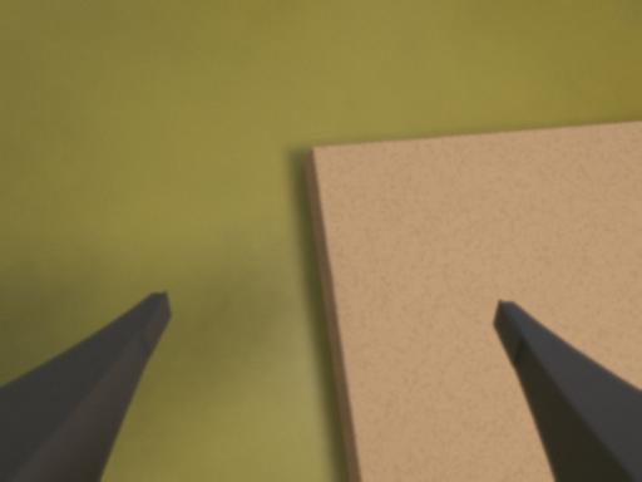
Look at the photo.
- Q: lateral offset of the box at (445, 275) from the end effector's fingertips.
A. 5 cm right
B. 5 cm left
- A
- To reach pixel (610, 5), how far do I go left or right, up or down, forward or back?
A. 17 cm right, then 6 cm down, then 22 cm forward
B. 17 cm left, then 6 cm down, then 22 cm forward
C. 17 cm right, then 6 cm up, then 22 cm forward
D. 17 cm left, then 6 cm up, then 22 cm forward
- C
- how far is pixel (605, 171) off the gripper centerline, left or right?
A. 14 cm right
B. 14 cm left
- A
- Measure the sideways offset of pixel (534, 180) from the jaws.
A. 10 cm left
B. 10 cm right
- B
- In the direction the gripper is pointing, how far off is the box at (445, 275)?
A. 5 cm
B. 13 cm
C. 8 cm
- C
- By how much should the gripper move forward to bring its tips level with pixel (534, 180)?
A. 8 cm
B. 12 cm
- B
